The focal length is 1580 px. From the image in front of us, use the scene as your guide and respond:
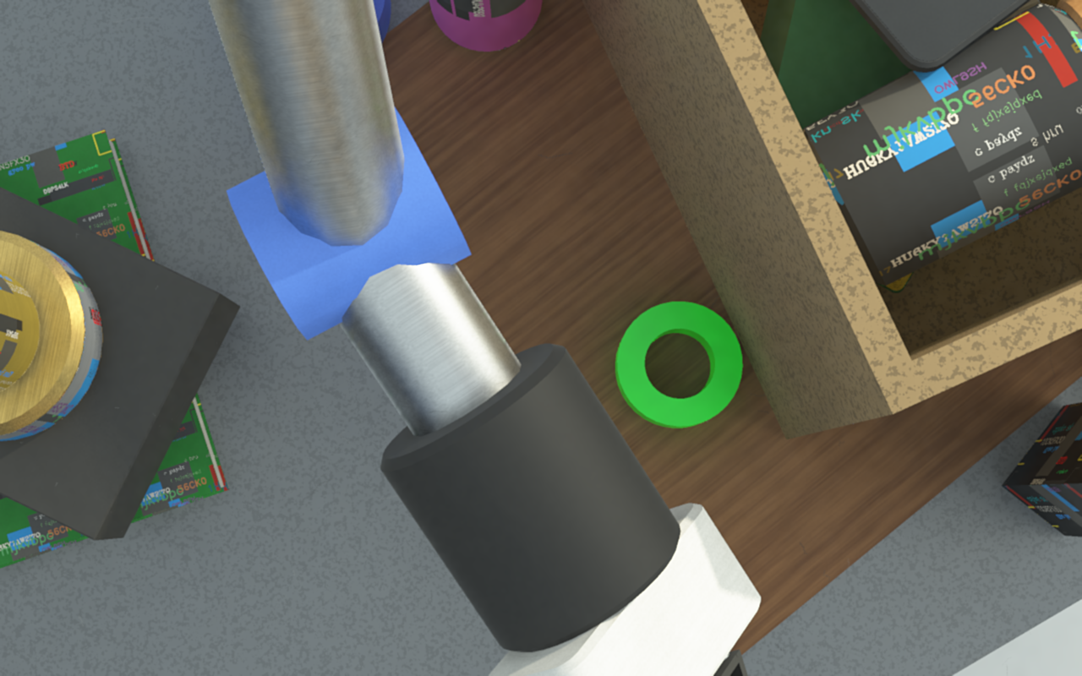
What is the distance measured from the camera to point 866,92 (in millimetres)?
625

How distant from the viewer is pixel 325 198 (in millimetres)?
463

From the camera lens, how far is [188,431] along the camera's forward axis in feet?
2.33

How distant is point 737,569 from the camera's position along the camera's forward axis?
1.817 ft

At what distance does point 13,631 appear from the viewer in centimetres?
72.0

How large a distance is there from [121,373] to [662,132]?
0.26 meters

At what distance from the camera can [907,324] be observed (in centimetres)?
73.1

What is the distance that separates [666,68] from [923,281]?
0.613 ft

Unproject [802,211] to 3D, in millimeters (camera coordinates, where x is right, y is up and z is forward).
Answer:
(86, 41, 516)

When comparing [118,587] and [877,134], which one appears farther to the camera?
[118,587]

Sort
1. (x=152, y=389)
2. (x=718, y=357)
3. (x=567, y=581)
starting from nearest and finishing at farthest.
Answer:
(x=567, y=581), (x=152, y=389), (x=718, y=357)

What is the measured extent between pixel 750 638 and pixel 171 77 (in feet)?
1.24

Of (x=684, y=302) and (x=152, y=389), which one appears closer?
(x=152, y=389)

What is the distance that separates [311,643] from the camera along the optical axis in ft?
2.36

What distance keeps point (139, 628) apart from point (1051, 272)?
0.45 meters

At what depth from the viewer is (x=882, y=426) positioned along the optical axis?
72.9 centimetres

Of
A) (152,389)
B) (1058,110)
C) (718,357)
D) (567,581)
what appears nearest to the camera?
(567,581)

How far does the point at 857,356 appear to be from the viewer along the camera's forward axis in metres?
0.52

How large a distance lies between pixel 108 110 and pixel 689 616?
15.34 inches

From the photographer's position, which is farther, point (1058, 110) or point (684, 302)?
point (684, 302)

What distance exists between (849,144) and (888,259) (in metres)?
0.04

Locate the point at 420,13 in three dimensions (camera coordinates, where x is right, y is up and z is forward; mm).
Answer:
(-57, 154, 749)

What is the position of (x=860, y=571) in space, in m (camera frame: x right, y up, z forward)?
(0.147, -0.107, 0.723)
